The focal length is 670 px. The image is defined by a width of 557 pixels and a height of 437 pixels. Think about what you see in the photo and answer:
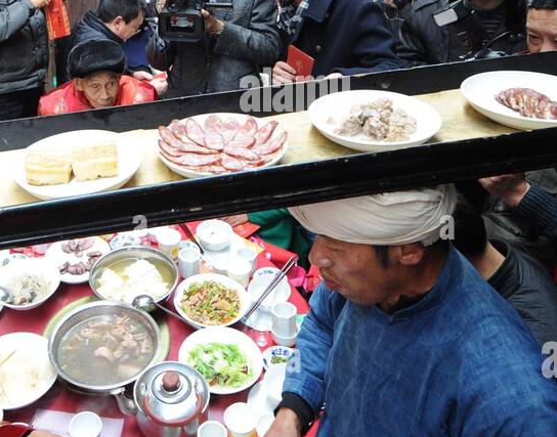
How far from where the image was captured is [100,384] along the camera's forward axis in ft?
9.88

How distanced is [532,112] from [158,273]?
237 centimetres

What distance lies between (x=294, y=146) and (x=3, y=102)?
178 inches

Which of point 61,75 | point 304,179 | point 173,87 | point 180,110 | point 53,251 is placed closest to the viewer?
point 304,179

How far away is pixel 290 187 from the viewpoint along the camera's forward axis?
5.42 feet

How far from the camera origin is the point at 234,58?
476 cm

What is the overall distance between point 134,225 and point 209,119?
0.48 metres

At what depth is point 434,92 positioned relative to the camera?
84.7 inches

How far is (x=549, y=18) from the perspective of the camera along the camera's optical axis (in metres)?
3.11

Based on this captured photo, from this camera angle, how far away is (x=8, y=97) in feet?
18.6

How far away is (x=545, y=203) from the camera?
9.09 feet

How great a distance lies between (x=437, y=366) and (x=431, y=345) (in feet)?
0.21

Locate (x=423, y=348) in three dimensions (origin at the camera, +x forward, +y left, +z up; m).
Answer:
(2.12, -0.45, -0.40)

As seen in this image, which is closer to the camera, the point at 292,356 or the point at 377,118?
the point at 377,118

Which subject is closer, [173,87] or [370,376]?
[370,376]

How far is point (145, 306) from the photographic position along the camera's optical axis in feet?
11.2

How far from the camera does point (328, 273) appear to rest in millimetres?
2117

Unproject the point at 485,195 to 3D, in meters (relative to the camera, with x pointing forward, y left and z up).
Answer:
(3.17, -0.99, 0.12)

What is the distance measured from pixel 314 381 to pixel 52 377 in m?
1.17

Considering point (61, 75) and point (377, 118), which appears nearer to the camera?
point (377, 118)

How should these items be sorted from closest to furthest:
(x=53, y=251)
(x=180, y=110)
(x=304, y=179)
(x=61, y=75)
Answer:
(x=304, y=179), (x=180, y=110), (x=53, y=251), (x=61, y=75)

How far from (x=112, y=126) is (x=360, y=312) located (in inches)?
41.8

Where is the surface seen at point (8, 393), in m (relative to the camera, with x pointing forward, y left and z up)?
(3.04, 1.17, -0.75)
